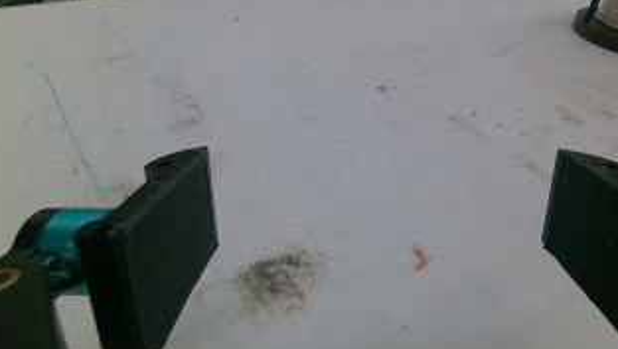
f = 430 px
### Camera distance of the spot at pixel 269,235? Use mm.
about 170 mm

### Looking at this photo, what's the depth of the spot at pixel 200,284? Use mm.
about 151 mm

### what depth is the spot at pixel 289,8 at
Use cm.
about 38.4 cm

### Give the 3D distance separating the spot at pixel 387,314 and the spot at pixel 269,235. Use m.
about 0.055 m

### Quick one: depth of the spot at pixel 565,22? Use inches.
about 15.7 in

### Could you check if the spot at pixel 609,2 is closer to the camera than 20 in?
yes

